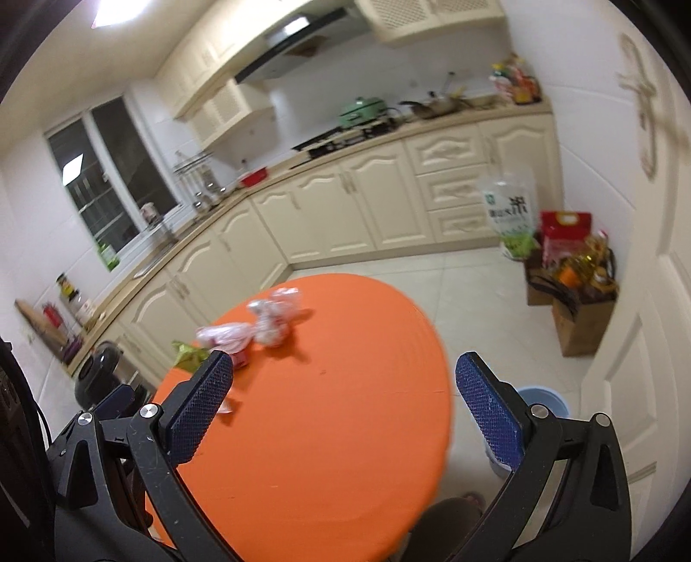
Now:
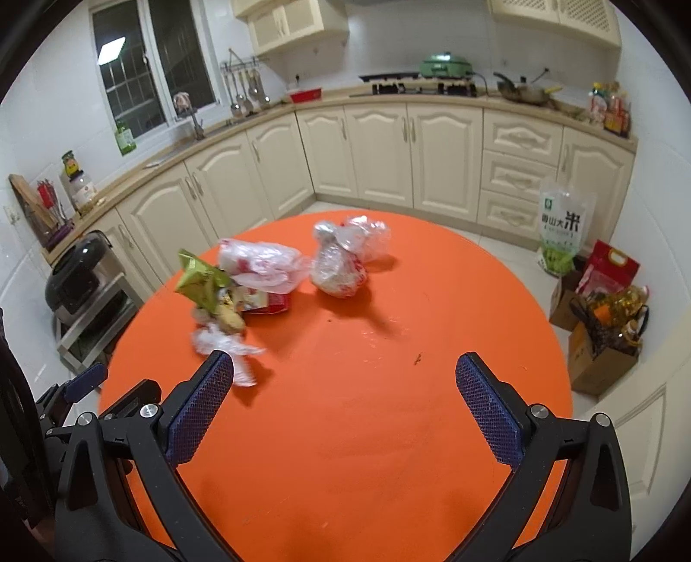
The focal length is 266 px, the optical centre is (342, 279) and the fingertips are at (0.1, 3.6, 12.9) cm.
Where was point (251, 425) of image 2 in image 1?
[231, 436]
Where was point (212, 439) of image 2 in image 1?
[205, 449]
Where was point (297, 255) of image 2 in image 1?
[246, 326]
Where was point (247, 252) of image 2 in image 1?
[213, 333]
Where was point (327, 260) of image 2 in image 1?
[259, 325]
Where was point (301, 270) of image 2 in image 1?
[248, 335]
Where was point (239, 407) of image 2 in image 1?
[222, 426]
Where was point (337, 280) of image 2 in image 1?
[268, 336]
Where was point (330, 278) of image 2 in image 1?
[264, 336]
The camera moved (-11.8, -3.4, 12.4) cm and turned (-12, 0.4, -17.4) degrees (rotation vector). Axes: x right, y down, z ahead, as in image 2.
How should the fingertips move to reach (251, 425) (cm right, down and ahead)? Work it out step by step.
Match in image 1: (231, 436)
Lens distortion: too large to triangulate
Depth by eye ≈ 19.8 cm
Right of the camera ≈ -7.9 cm
Down from the camera ≈ 12.7 cm
From the fingertips = (right, down, depth) − fingertips = (-7.9, 12.7, 19.8) − (0.1, 3.6, 12.9) = (-8.0, 9.1, 6.9) cm
Would closing now pinch that exact spot? no
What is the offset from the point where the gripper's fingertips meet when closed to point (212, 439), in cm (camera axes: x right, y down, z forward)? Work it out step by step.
Match in image 1: (205, 449)
Lens distortion: too large to triangulate
Depth by eye ≈ 18.9 cm
Right of the camera ≈ -11.9 cm
Down from the camera ≈ 14.5 cm
From the fingertips = (right, down, depth) − fingertips = (-11.9, 14.5, 18.9) − (0.1, 3.6, 12.9) = (-12.0, 10.9, 6.0) cm
Would closing now pinch that exact spot? no
